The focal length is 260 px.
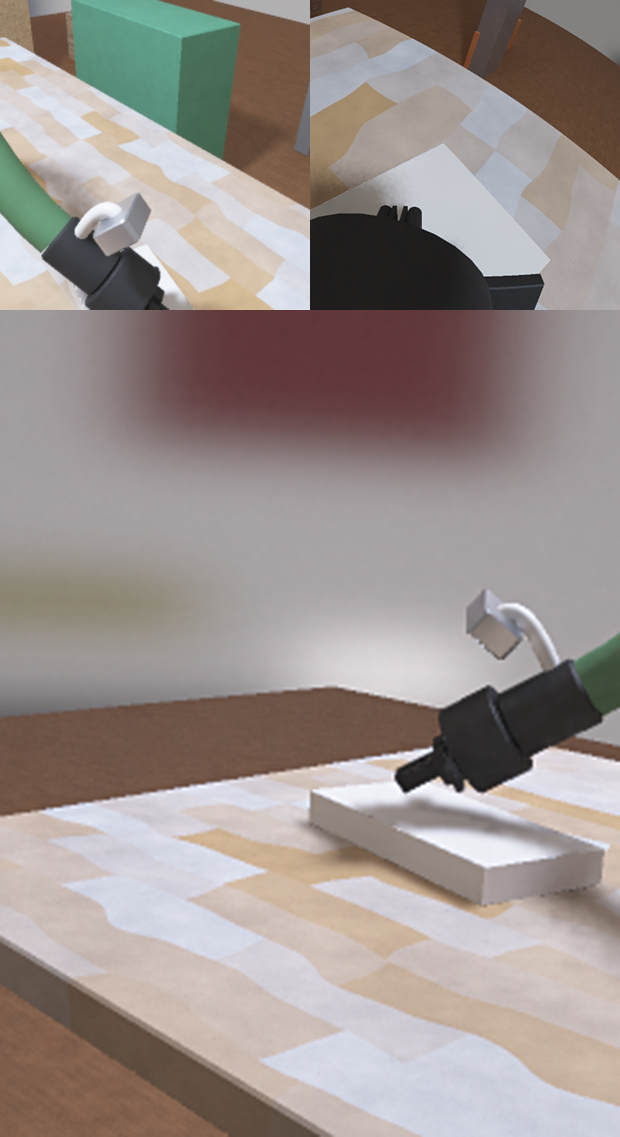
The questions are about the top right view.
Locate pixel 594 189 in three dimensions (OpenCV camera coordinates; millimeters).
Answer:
(137, 35, 246)

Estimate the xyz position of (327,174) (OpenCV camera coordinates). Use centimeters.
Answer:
(-10.1, 1.4, 17.1)

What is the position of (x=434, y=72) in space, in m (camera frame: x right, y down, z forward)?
(-0.034, -0.097, 0.289)

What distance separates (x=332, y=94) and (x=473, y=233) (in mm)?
185

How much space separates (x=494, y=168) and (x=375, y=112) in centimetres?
11.9

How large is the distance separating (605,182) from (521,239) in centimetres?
16.1

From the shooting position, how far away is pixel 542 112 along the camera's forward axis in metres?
1.86

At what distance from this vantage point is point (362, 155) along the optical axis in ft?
0.62

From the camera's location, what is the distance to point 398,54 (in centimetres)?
29.5

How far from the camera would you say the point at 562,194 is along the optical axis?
22.8 cm

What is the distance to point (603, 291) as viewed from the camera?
176 millimetres

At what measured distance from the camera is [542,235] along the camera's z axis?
19.4cm

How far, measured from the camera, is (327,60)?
25.3 centimetres

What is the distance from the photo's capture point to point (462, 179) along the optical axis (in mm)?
170

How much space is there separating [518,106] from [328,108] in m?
0.20

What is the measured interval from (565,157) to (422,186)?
17.1 cm

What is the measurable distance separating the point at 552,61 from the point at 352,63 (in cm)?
273.1

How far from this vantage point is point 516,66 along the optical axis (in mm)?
2221
